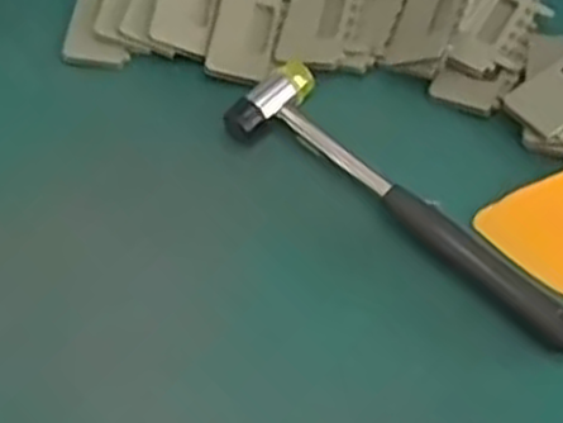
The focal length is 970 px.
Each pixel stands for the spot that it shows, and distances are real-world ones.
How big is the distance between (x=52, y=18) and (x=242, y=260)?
223 millimetres

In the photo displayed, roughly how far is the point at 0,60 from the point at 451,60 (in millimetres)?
295

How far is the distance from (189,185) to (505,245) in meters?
0.192

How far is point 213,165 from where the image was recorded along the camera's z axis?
606mm

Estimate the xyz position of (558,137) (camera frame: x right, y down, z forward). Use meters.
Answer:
(0.163, -0.044, 0.588)

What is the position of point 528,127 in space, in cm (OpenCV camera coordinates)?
(14.8, -5.0, 59.5)

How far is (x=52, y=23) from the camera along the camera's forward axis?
2.167 feet

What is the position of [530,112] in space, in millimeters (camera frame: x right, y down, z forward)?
(149, -59, 595)

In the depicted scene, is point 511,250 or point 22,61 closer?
point 511,250

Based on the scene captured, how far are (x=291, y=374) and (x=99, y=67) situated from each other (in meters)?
0.242

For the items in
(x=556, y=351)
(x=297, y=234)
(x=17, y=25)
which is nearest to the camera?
(x=556, y=351)

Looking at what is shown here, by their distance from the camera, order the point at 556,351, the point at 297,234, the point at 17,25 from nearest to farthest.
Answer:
the point at 556,351 < the point at 297,234 < the point at 17,25

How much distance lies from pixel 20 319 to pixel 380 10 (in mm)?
307

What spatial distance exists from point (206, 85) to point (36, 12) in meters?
0.137

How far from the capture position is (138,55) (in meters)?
0.645

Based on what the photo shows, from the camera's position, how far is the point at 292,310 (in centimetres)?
57.5

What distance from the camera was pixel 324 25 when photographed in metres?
0.645

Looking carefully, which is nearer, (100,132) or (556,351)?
(556,351)

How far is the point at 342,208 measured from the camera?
1.931 feet

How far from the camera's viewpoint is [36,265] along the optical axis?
22.57 inches

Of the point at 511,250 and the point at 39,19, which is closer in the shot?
the point at 511,250

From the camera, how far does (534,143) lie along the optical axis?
595mm

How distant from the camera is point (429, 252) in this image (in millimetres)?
570
